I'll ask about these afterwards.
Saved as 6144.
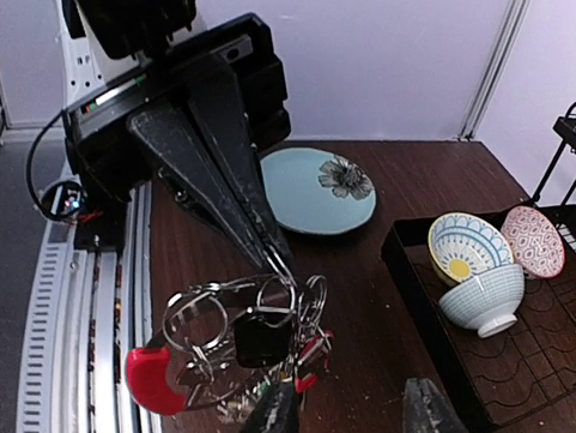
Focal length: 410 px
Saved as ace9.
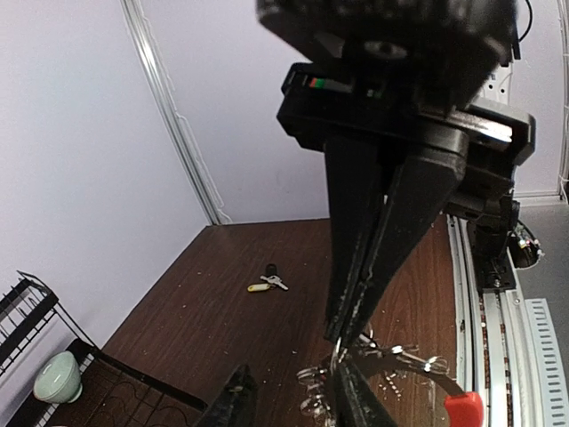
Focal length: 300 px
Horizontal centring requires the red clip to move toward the left.
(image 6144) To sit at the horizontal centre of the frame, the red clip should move right.
